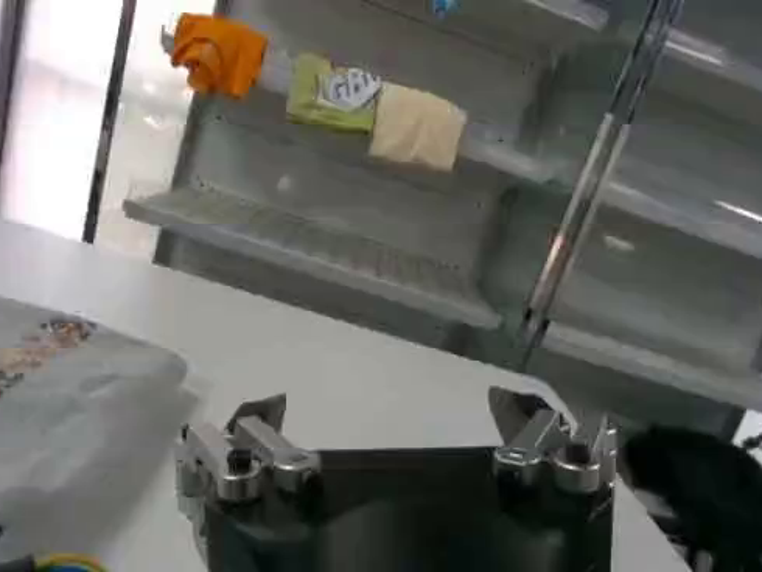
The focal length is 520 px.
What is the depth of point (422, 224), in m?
1.535
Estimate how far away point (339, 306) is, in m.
1.562
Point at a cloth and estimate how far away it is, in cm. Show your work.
Location: (220, 48)
Endpoints: (172, 48), (261, 64)
Size in the image = √((261 - 172)² + (64 - 48)²) = 90 px
Physical size ≈ 18.6 cm
Depth = focal length · physical size / size in the image = 520 · 18.6 / 90 = 107.5 cm
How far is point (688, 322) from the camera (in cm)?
163.4
